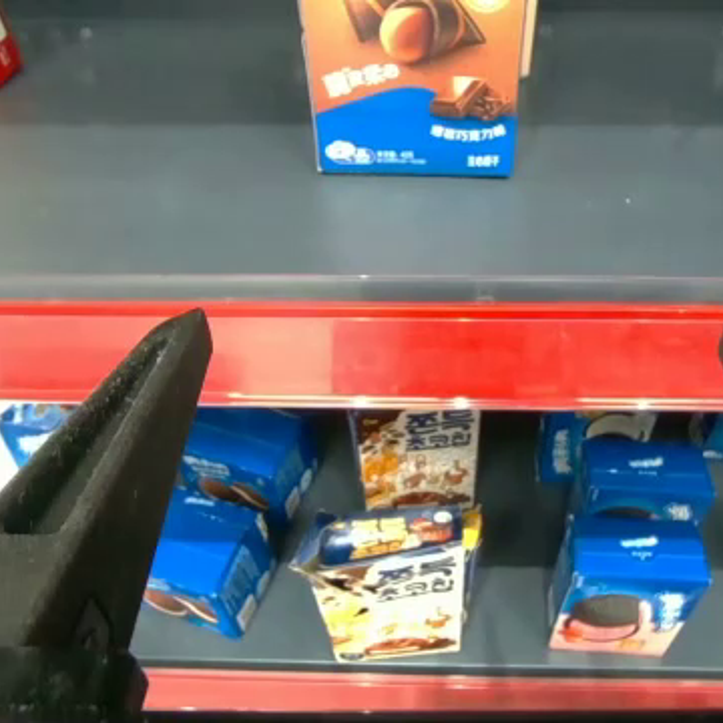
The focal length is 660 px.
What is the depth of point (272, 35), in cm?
39.1
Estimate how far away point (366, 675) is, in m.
0.503
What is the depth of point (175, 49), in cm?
37.7
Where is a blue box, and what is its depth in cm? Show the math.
Pixel: (414, 81)
Opposite edges: (310, 89), (519, 89)
Size in pixels = 519 - 310 = 209 px
Physical size: about 8.1 cm
Depth = focal length * physical size / size in pixels = 660 * 8.1 / 209 = 25.6 cm
